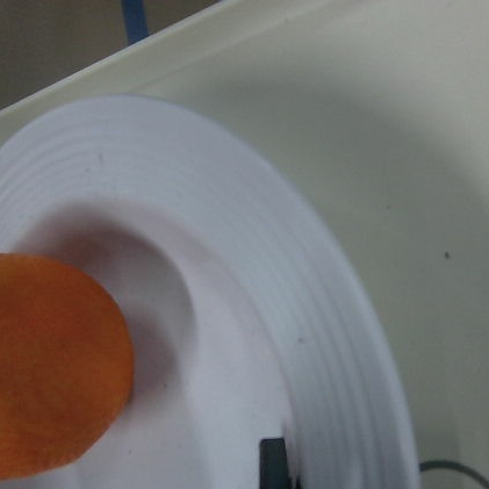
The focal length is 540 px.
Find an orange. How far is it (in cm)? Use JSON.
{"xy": [12, 359], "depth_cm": 15.1}
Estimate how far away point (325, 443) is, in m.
0.122
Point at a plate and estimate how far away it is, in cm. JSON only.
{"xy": [239, 278], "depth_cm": 13.6}
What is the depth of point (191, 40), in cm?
19.4
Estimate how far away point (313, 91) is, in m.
0.173
